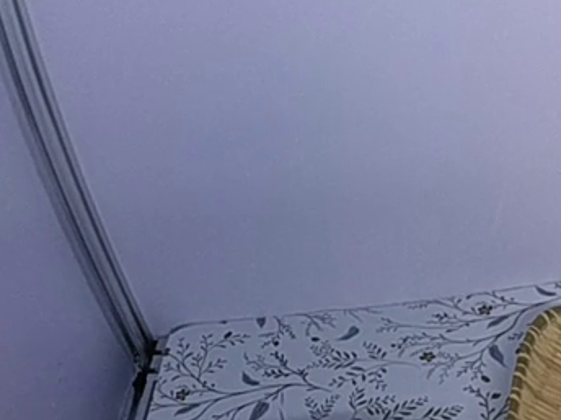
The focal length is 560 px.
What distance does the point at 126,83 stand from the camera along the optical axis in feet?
1.649

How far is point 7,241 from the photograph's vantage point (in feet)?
1.524

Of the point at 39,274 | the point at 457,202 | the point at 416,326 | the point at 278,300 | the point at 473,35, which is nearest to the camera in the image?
the point at 473,35

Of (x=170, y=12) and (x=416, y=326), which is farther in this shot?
(x=416, y=326)

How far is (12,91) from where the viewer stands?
1.581 feet

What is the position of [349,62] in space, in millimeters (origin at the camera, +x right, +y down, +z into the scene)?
(60, -131, 478)

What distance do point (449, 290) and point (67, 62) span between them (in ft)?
1.548

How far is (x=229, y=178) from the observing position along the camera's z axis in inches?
21.67

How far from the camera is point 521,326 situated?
542mm

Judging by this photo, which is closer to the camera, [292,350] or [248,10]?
[248,10]

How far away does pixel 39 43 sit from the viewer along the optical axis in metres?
0.483

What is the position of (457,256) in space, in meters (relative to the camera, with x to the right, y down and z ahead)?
(0.191, 0.050, 0.580)

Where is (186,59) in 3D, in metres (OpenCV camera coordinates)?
(-0.086, -0.136, 0.487)

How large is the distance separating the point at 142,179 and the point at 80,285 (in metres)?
0.139

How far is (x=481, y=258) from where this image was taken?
22.79 inches

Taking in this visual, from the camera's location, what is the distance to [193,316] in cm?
65.4

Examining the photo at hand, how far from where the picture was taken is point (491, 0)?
435 mm

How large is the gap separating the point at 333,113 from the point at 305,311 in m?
0.247

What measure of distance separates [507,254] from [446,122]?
0.179 metres

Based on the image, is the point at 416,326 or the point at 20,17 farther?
the point at 416,326

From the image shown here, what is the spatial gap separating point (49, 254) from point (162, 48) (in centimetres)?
23.1

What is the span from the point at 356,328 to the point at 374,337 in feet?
0.084

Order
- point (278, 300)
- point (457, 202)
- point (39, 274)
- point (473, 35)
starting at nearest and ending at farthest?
point (473, 35) → point (39, 274) → point (457, 202) → point (278, 300)
